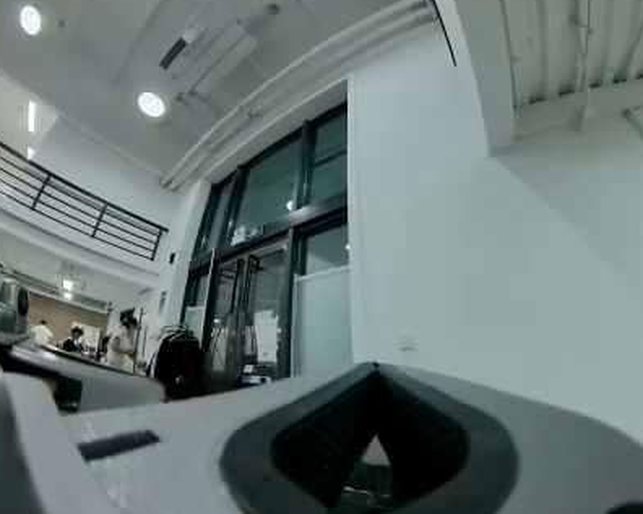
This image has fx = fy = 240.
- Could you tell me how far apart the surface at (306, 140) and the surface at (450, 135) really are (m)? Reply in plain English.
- The Euclidean distance from the surface at (306, 140) to the surface at (450, 135) measures 2.186 m.
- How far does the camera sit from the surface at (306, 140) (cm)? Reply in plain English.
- In camera coordinates, the surface at (306, 140) has a depth of 327.0 cm.
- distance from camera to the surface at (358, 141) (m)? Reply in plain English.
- The surface at (358, 141) sits 2.199 m from the camera.
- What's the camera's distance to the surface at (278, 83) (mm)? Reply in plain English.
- From the viewpoint of this photo, the surface at (278, 83) is 3139 mm away.
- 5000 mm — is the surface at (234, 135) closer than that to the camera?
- Yep.
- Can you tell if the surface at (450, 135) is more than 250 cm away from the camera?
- Nope.
